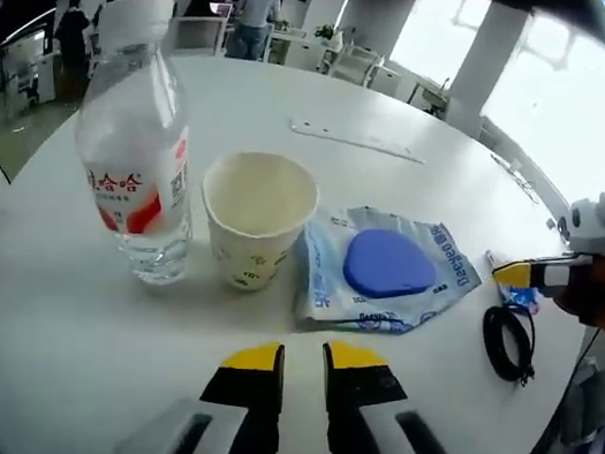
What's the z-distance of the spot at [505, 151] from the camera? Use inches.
About 71.6 inches
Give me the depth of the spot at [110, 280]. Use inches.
About 5.5 inches
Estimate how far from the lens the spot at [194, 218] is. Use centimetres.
About 20.3 centimetres
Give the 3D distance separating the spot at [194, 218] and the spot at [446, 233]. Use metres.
About 0.286 metres
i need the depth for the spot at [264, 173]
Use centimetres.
About 15.9 centimetres
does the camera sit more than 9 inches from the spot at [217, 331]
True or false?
False
